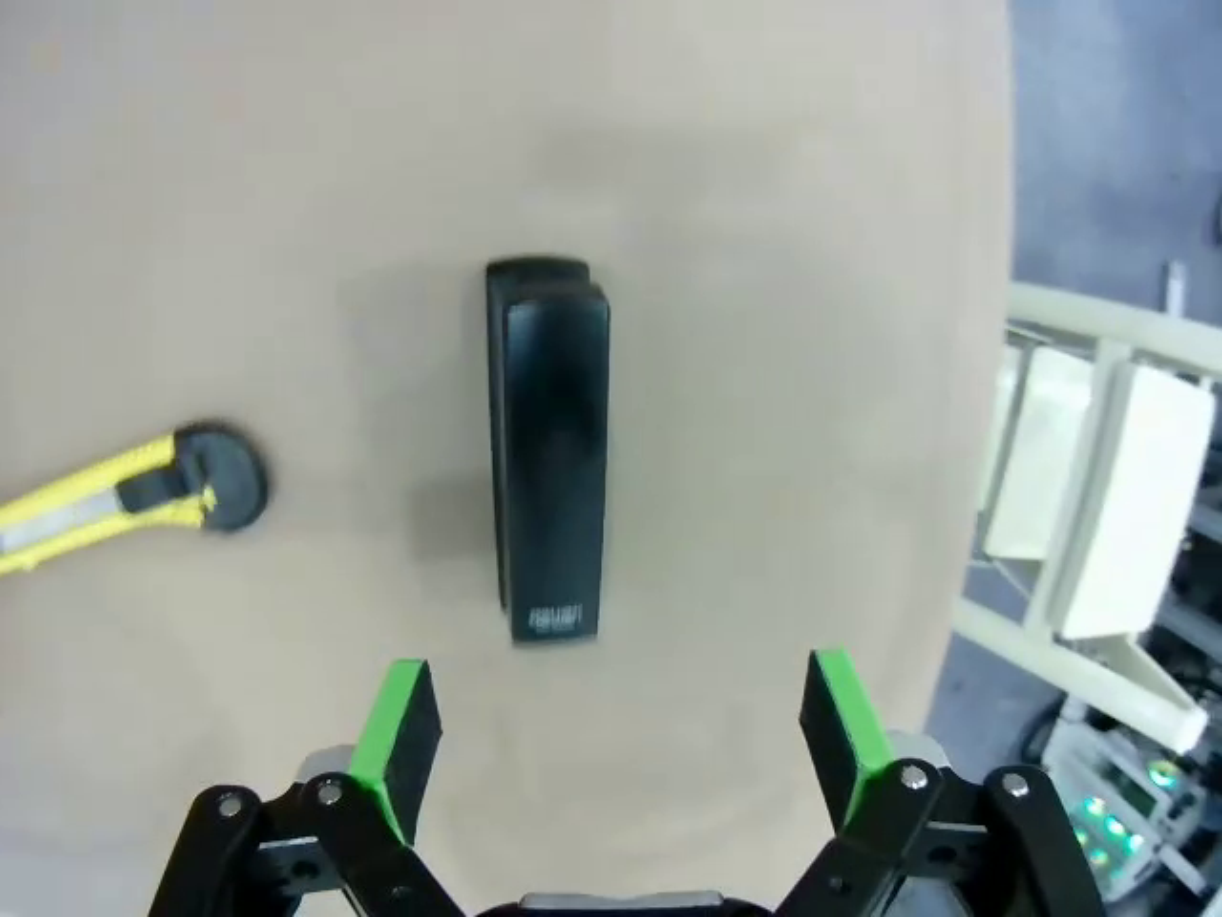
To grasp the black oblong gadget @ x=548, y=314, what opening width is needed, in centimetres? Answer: about 3.1 centimetres
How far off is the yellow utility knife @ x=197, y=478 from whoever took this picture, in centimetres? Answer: about 19.8 centimetres
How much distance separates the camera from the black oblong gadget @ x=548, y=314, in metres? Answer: about 0.168 metres
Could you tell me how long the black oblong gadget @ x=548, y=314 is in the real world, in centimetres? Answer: about 11.9 centimetres
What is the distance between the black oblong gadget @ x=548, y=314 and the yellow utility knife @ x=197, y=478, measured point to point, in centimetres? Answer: about 13.0 centimetres
